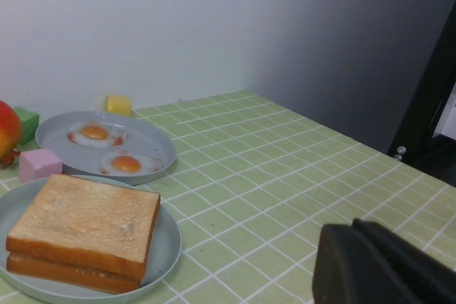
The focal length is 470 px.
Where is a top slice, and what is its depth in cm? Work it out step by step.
Pixel: (84, 227)
Opposite edges: (25, 210), (151, 236)
Apparent size = √((151 - 25)² + (236 - 210)²) = 129 px
Actual size ≈ 11.3 cm
Distance from the camera = focal length × actual size / apparent size = 470 × 11.3 / 129 = 41.2 cm
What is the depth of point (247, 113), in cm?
88.7
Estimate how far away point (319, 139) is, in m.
0.845
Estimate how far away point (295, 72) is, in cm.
114.1
